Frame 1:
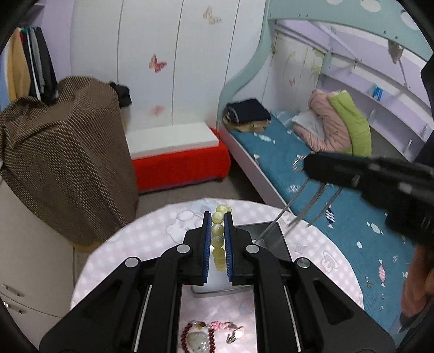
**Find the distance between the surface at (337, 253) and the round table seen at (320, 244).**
56 mm

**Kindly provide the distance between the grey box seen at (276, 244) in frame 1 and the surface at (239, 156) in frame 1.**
935 mm

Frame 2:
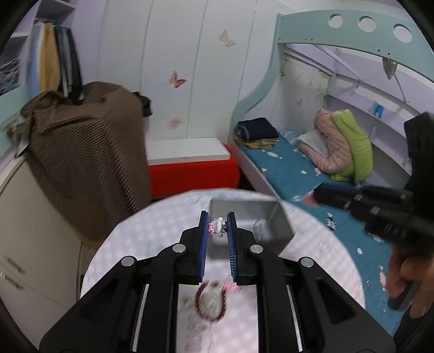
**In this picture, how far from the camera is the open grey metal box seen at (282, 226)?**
296 mm

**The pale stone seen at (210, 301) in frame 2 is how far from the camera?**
204 mm

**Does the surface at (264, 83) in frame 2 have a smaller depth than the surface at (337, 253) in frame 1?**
no

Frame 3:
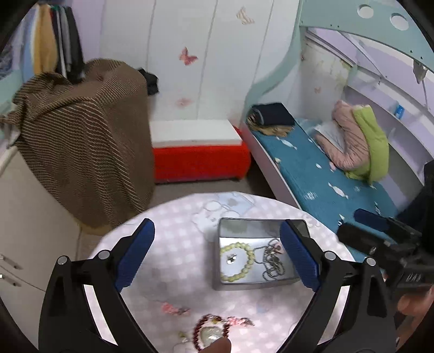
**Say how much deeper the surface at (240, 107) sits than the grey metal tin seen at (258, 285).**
1104 mm

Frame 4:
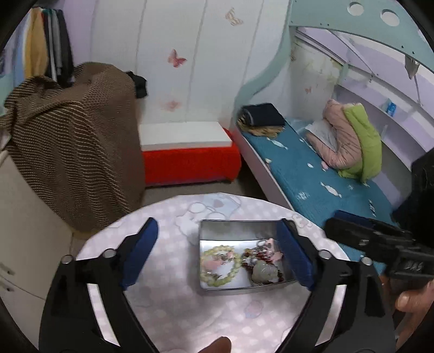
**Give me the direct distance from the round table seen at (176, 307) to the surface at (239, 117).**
1283 mm

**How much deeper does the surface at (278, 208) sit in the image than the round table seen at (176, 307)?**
162 mm

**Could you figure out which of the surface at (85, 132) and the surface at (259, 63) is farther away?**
the surface at (259, 63)

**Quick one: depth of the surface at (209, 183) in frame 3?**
1314 mm

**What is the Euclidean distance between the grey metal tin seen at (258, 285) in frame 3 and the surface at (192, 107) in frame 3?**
1235 mm

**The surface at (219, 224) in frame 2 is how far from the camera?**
130 mm

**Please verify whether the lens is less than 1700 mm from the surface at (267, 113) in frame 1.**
yes

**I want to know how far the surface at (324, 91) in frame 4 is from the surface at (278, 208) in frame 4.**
1708 mm

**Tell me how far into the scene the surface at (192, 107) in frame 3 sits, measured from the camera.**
1198 mm

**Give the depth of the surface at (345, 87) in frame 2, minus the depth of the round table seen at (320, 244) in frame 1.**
967 mm

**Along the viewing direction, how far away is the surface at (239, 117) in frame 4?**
1259 mm

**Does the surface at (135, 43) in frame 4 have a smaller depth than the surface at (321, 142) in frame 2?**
yes

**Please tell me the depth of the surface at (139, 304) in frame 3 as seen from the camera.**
167 mm

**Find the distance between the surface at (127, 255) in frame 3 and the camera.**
73 mm

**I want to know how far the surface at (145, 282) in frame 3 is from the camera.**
196 mm

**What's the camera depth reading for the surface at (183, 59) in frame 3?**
917 mm

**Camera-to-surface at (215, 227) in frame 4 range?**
226 mm

